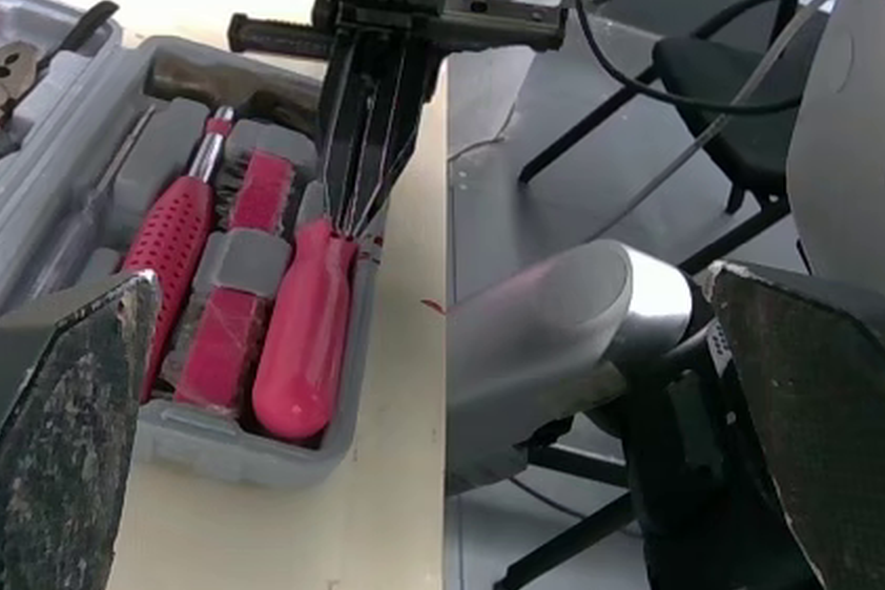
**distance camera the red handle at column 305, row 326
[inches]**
9.7 inches, roughly.

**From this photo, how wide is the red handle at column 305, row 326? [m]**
Just about 0.023 meters.

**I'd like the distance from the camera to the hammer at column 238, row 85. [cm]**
Estimated at 34.4 centimeters.

